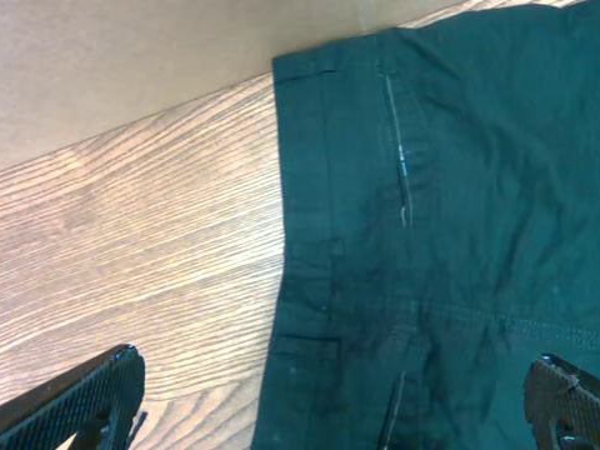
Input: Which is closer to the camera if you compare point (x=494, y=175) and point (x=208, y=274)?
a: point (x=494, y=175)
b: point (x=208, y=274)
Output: a
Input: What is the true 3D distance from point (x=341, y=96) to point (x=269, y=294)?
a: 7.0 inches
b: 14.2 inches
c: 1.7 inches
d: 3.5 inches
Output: a
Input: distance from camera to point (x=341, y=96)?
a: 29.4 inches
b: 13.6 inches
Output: b
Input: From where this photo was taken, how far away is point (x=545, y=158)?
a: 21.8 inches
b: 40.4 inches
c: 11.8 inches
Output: c
